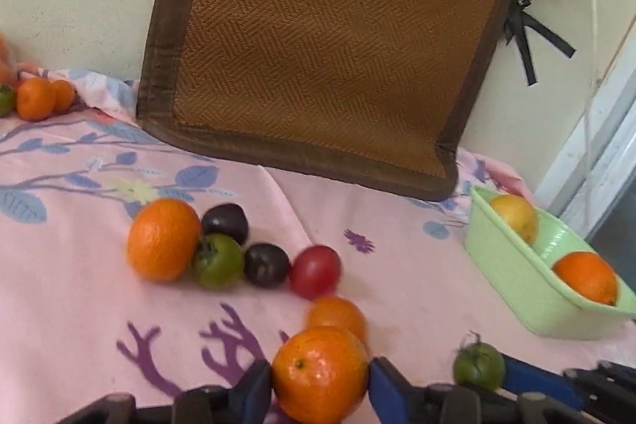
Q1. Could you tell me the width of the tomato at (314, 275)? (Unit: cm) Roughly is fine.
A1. 3 centimetres

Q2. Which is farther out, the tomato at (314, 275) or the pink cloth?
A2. the tomato

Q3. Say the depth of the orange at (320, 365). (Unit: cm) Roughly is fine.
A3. 14 centimetres

